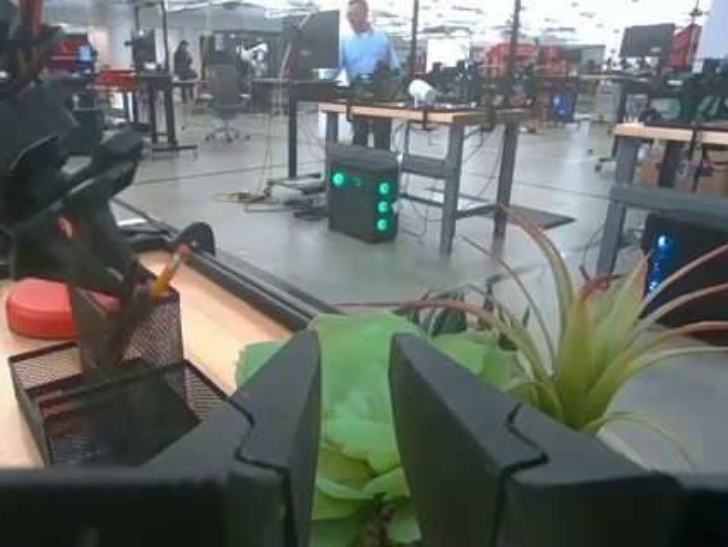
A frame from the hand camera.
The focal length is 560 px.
The camera sees the point at [247, 434] at a depth of 2.5 inches.
Relative to the camera, the point at [233, 105] sits at a depth of 179.0 inches.
The point at [386, 335] has a depth from the camera of 7.4 inches.
The range from the camera to the point at [502, 400] is 3.1 inches.
The distance between the lens and the point at [708, 420] is 77.4 inches.
